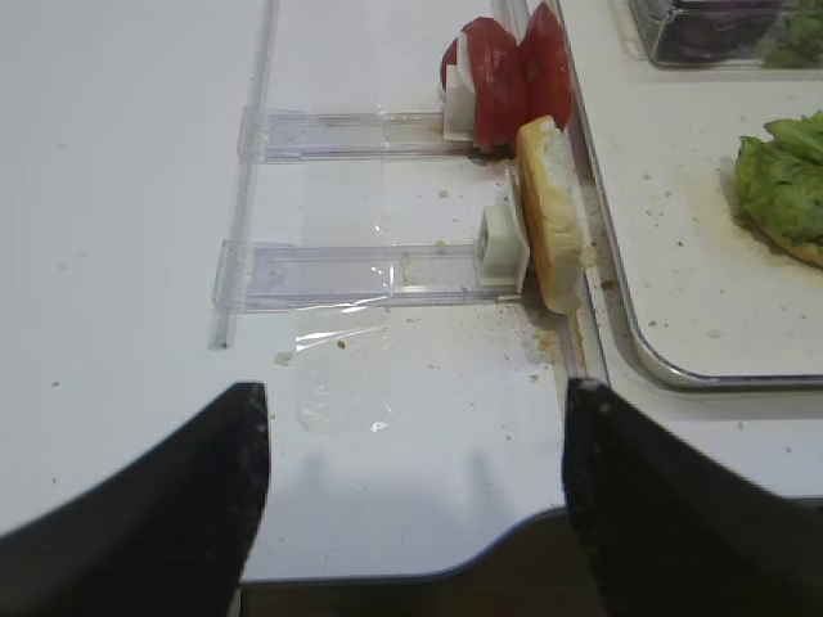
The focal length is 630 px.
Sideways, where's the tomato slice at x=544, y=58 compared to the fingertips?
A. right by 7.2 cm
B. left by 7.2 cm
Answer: A.
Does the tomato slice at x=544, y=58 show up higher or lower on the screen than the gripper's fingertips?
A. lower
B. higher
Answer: B.
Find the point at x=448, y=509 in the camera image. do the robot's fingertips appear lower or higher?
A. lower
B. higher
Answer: B.
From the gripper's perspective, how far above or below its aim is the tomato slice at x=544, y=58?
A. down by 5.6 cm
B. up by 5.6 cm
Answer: B.
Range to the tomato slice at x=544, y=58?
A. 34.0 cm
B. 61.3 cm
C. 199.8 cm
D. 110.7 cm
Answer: A.
